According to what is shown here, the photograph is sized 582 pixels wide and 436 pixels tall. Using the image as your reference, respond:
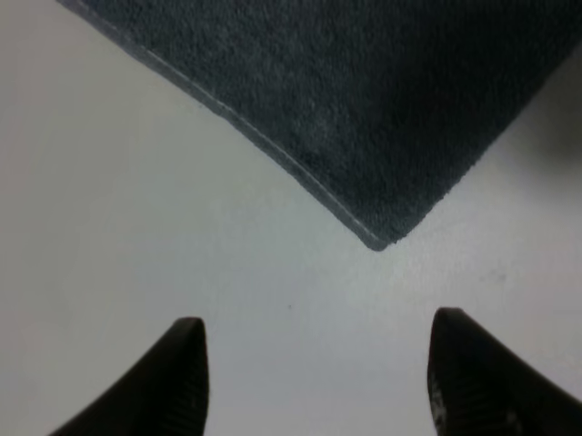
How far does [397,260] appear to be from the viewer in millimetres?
145

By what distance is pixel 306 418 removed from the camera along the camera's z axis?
171 mm

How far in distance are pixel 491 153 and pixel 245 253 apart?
2.81 inches

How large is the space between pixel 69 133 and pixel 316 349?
0.321 ft

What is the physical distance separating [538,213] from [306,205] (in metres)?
0.057

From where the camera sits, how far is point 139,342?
0.184 metres

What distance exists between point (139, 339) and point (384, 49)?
0.119m

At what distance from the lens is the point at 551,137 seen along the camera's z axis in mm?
125

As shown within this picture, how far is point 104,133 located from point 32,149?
2.8cm

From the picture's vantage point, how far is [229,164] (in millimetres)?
153

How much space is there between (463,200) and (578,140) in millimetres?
28

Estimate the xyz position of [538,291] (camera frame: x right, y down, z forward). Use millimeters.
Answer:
(61, 18, 136)

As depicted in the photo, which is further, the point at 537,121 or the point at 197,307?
the point at 197,307

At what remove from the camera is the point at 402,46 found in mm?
132

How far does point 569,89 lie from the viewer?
12.1 cm

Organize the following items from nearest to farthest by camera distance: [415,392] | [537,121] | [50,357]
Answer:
[537,121], [415,392], [50,357]

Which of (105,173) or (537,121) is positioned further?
(105,173)

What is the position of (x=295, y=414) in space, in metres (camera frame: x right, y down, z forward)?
(0.002, 0.062, 0.172)

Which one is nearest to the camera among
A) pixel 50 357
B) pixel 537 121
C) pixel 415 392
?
pixel 537 121

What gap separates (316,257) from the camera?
15.3 cm

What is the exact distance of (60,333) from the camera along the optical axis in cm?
19.5

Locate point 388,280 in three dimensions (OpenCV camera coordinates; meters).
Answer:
(0.027, 0.017, 0.148)

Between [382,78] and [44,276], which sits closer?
[382,78]
